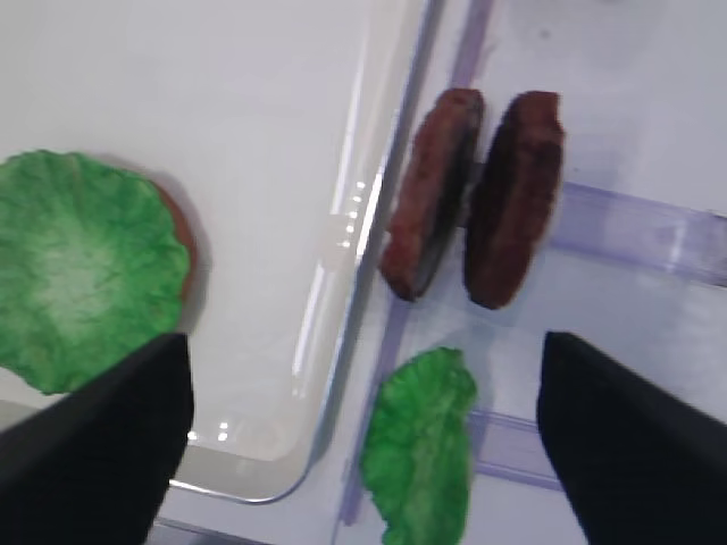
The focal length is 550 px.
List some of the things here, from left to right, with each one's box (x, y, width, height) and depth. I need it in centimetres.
1. green lettuce leaf: [0, 151, 190, 243], 27.7 cm
2. white tray: [0, 0, 424, 502], 28.6 cm
3. brown patty: [154, 184, 44, 117], 28.1 cm
4. green lettuce leaf: [360, 347, 117, 198], 27.2 cm
5. brown patty: [379, 89, 105, 211], 19.9 cm
6. brown patty: [463, 91, 102, 218], 19.1 cm

